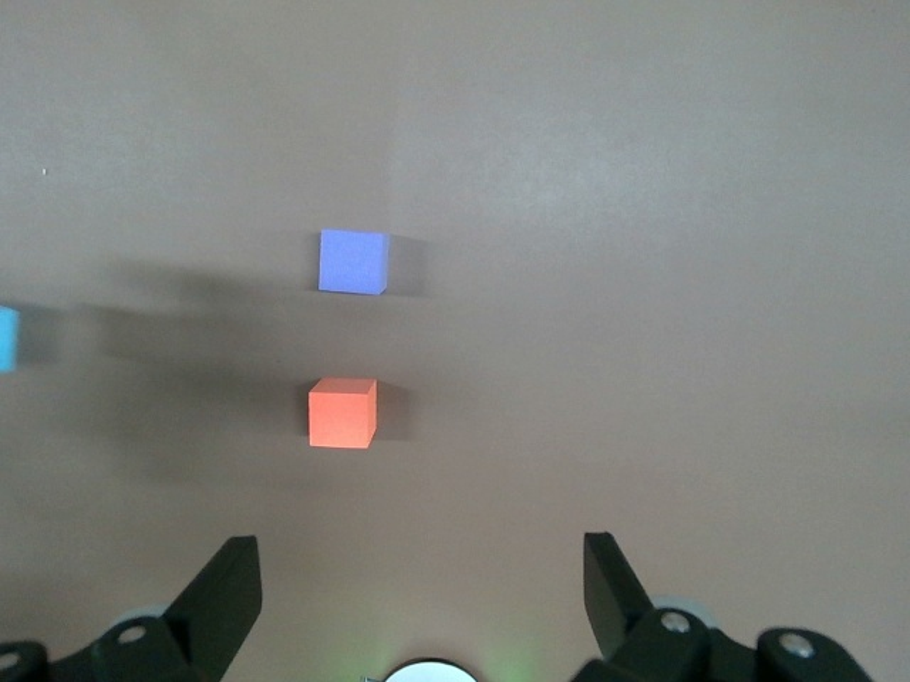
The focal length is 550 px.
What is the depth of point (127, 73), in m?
0.57
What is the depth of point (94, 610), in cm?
70.5
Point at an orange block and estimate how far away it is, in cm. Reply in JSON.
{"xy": [343, 404], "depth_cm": 57.8}
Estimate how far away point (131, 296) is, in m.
0.62
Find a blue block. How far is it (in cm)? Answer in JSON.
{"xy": [351, 256], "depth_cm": 54.6}
